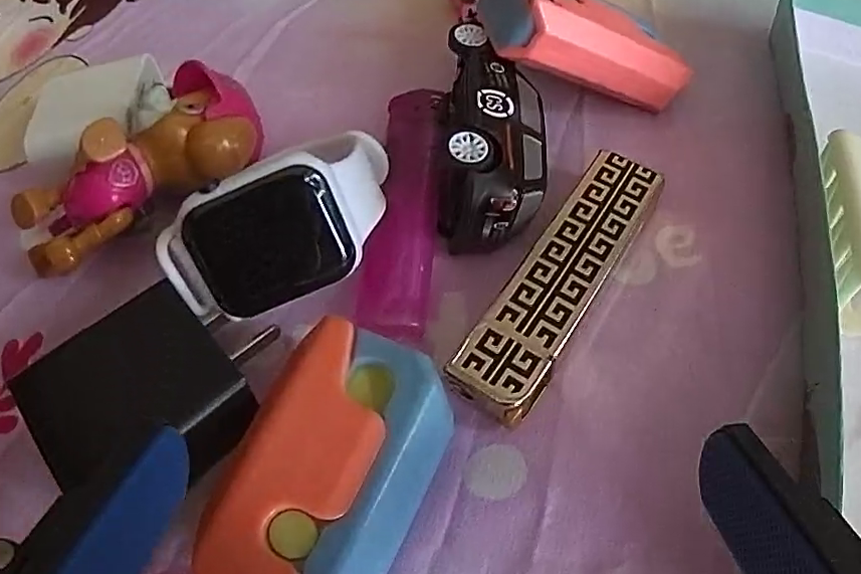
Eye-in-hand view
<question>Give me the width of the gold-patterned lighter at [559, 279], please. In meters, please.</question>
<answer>0.020 m</answer>
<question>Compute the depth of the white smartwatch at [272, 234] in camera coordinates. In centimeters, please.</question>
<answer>13.8 cm</answer>
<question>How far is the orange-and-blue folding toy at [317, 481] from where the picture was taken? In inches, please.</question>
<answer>4.7 in</answer>
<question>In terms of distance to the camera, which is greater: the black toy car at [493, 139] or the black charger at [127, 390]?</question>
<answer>the black toy car</answer>
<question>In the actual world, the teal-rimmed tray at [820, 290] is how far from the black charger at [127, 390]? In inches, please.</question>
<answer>6.6 in</answer>
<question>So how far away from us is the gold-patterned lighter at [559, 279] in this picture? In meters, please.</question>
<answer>0.149 m</answer>
